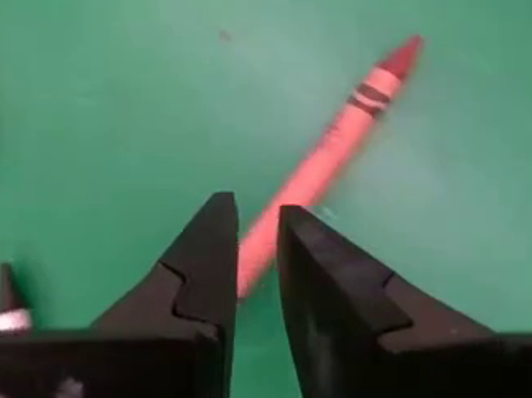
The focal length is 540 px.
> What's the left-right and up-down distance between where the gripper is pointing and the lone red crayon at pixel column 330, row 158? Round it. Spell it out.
Right by two centimetres, up by zero centimetres.
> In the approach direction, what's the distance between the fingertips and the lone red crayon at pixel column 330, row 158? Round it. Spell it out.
Three centimetres.
